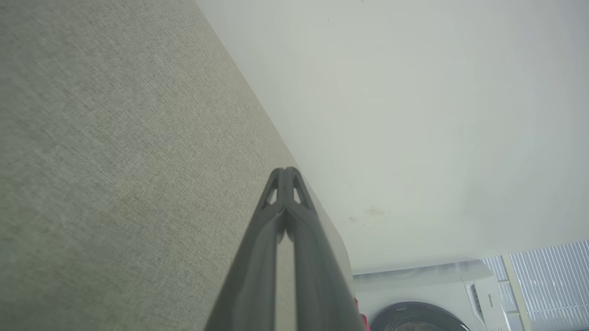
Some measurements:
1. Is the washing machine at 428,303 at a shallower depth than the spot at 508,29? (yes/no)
no
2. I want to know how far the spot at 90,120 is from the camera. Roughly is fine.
15 centimeters
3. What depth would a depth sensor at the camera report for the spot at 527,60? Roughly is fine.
52 centimeters
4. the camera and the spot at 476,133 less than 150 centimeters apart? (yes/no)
yes
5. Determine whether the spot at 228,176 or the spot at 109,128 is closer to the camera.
the spot at 109,128
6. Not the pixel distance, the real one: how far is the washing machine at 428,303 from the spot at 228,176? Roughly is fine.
123 centimeters
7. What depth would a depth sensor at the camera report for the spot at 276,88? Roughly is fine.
62 centimeters
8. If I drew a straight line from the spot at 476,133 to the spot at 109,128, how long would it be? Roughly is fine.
83 centimeters
